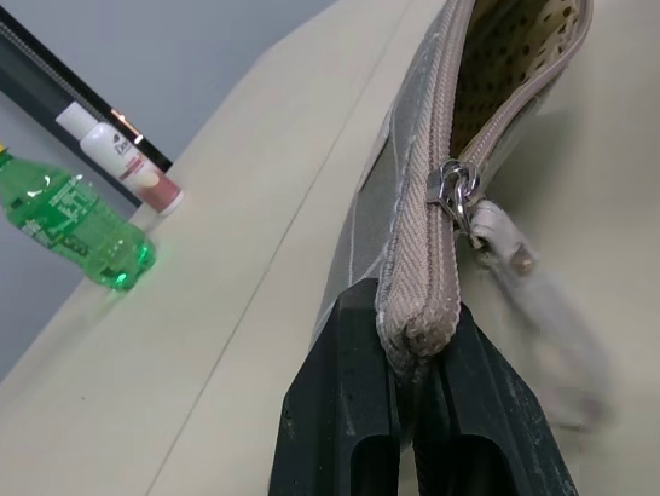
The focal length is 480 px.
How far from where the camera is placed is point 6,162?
1.313 ft

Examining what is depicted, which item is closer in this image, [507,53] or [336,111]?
[507,53]

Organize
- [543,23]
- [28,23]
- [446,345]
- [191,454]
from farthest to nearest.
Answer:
[28,23]
[191,454]
[543,23]
[446,345]

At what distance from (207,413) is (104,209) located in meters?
0.270

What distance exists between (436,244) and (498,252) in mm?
16

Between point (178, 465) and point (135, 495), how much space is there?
1.10 inches

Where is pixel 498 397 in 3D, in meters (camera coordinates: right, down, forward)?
(0.022, 0.020, 0.063)

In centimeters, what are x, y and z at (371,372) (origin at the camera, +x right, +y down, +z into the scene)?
(0.6, 1.7, 6.5)

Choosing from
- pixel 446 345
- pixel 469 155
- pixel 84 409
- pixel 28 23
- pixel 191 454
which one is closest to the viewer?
pixel 446 345

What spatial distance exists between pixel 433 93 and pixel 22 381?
1.731 ft

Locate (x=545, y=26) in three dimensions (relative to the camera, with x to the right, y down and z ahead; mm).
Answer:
(68, -70, 148)

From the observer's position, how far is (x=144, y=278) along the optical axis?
0.444 meters

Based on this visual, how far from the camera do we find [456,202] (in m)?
0.080

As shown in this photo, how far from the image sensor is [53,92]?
0.847 m

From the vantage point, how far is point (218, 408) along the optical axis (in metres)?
0.233

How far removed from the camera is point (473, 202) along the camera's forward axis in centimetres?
8.1

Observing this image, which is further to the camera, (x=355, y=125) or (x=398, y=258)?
(x=355, y=125)

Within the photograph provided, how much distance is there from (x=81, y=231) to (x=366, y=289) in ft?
1.317

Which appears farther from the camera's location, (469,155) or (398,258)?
(469,155)

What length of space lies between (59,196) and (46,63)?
56.7 cm

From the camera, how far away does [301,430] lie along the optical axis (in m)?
0.062

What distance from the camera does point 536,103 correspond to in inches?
5.04

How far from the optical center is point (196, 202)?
1.657 ft
